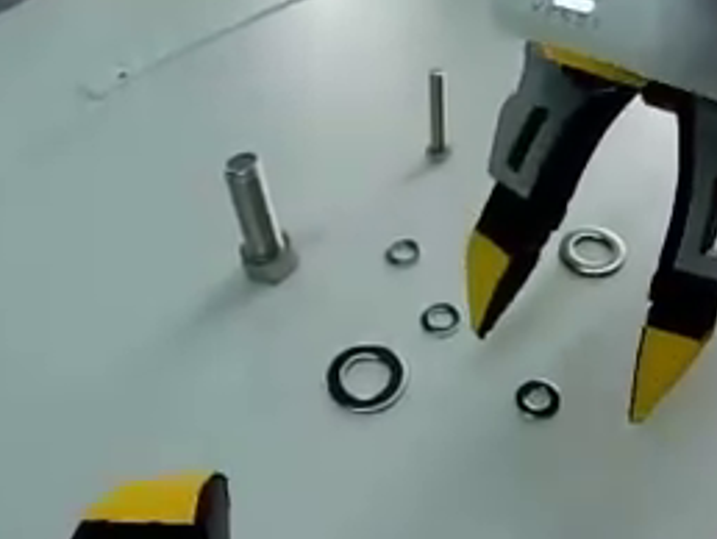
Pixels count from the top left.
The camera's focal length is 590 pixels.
What's the depth to the point at (179, 462) (cm)?
Answer: Maybe 23.2 centimetres.
Is the thin small bolt at (434, 112) more in the foreground than the large upright bolt at (257, 220)?
Answer: Nope.
Please determine how far apart the large upright bolt at (257, 220) and the point at (643, 162) are. [cm]
Answer: Straight line: 24.0 centimetres.
What is the true 3D distance from the large washer at (362, 376) to the thin small bolt at (434, 112) (cm)?
Answer: About 17.5 centimetres.
